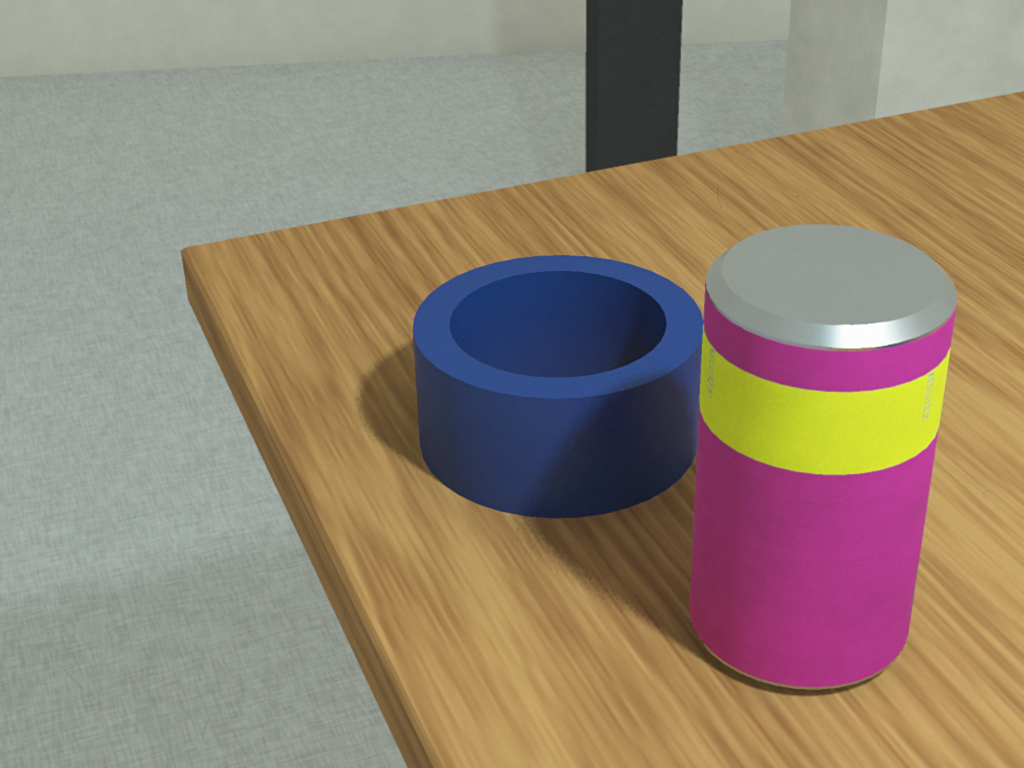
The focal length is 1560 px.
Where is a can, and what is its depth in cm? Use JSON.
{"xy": [816, 450], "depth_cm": 40.5}
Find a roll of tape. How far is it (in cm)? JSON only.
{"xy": [563, 420], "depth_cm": 50.6}
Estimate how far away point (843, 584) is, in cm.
42.8
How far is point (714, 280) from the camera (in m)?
0.41
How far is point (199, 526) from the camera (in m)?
1.67
